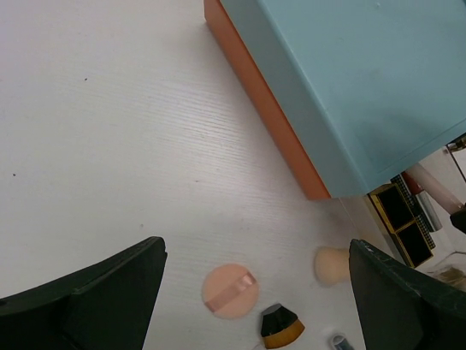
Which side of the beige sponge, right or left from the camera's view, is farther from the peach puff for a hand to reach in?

Right.

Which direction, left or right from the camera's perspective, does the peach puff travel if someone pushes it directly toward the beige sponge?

Right.

